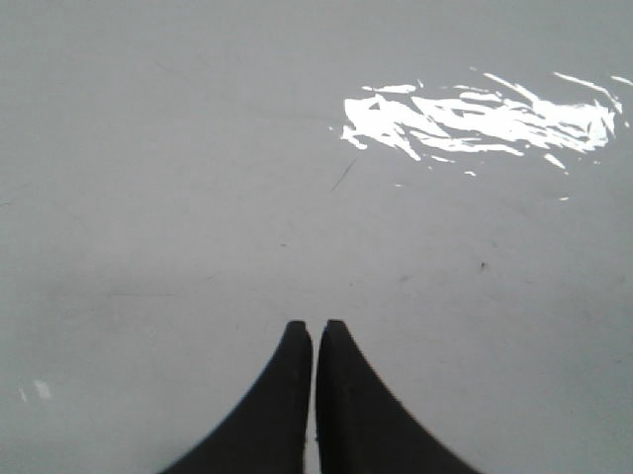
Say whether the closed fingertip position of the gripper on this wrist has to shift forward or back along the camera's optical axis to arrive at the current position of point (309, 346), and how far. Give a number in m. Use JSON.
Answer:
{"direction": "back", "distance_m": 0.018}

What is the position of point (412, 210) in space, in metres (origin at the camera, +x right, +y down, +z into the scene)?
(0.039, -0.003, 0.198)

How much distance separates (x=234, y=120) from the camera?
8.00 inches

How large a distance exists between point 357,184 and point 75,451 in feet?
0.462

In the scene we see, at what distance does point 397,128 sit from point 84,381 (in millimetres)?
155

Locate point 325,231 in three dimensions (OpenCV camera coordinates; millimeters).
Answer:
(3, 6, 194)

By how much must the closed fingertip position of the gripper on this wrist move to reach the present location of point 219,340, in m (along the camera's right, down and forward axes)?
(-0.036, 0.013, 0.066)

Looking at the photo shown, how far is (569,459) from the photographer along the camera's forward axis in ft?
0.581

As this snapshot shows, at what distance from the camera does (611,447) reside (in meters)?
0.179

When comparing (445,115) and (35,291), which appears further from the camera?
(445,115)

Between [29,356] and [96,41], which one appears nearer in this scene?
[29,356]

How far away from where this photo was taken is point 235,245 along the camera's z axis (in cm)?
19.1

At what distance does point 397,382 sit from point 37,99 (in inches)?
7.12

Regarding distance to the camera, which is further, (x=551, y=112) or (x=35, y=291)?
(x=551, y=112)

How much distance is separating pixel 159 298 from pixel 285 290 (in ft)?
0.155

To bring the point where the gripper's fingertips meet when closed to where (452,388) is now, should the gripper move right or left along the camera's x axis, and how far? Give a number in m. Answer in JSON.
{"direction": "right", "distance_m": 0.050}

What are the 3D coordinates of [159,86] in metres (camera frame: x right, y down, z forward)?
(-0.066, -0.055, 0.205)

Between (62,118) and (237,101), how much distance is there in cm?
7.0

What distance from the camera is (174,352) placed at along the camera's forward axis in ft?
0.590

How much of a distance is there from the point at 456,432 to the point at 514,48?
0.536ft

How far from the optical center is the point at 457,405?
0.591ft

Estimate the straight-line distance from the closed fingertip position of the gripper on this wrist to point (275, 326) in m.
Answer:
0.070

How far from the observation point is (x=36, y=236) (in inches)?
7.37

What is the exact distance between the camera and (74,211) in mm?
190

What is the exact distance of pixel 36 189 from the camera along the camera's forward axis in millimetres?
191
